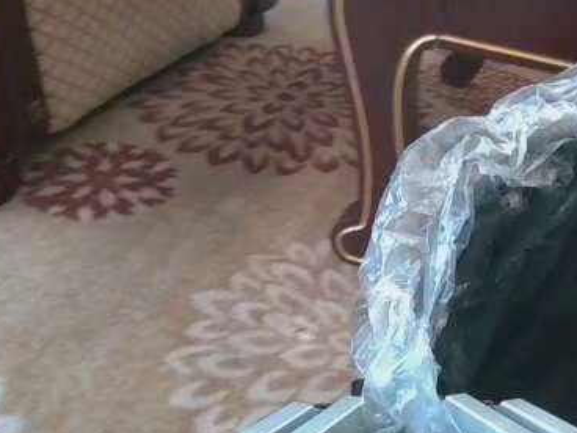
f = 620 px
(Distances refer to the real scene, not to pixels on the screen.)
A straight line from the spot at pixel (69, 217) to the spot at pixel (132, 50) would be 35.1 centimetres long.
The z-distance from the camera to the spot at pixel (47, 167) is 97.0 centimetres.
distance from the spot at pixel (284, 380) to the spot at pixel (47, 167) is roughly 53.5 centimetres
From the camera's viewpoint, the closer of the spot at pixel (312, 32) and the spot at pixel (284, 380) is the spot at pixel (284, 380).
